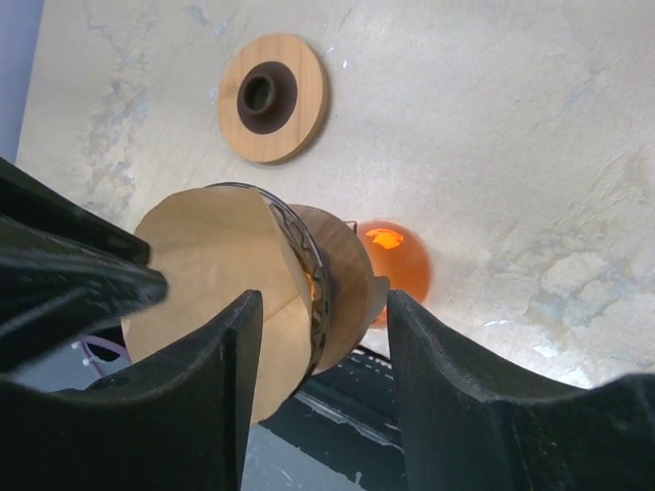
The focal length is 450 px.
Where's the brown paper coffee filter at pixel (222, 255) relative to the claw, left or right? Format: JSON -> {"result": "left"}
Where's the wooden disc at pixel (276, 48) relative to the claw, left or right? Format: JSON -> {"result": "left"}
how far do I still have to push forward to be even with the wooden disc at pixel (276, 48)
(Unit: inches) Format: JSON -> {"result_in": 12.8}
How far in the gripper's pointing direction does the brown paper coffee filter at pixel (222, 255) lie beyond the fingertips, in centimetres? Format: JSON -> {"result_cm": 5.3}
